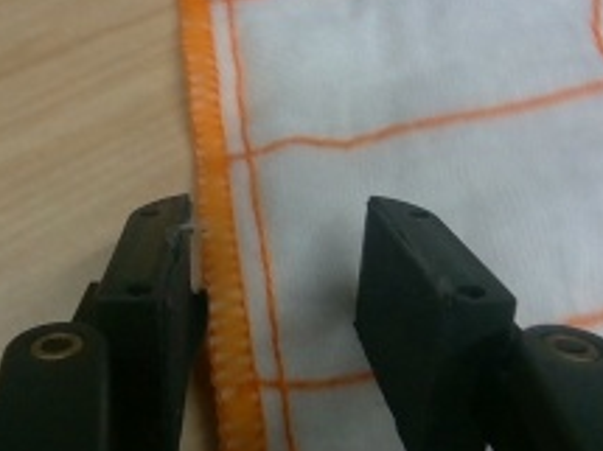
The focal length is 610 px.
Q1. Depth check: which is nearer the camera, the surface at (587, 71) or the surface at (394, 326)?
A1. The surface at (394, 326)

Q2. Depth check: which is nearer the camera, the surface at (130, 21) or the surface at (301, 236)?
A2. The surface at (301, 236)

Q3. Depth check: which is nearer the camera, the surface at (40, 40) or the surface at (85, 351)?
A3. The surface at (85, 351)

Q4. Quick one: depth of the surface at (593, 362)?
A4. 0.070m

